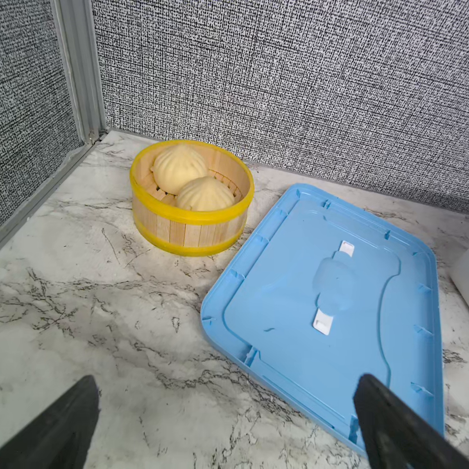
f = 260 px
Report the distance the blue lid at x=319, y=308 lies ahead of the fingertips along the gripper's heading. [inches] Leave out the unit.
7.1
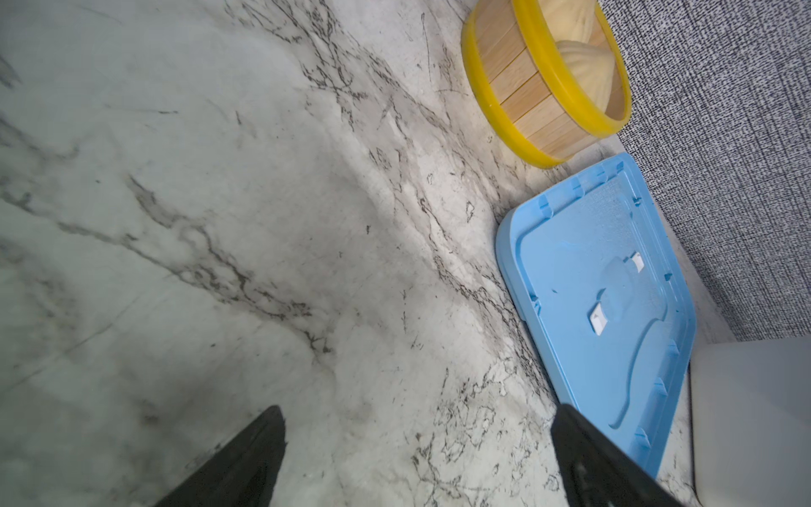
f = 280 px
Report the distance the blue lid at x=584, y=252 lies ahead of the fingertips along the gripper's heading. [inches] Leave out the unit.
7.4
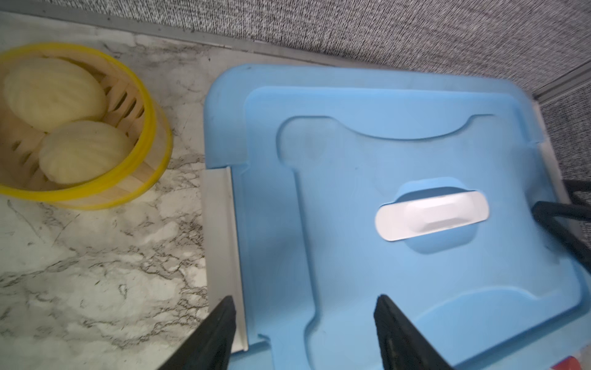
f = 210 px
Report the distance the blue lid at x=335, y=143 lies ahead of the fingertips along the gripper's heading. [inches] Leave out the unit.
3.5
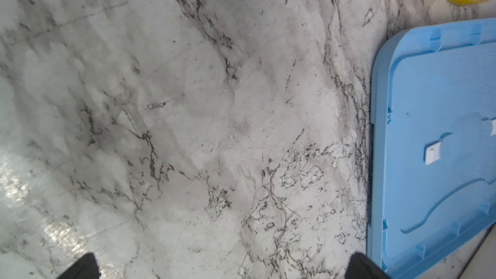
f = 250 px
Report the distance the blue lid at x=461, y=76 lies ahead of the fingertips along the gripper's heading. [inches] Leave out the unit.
8.0
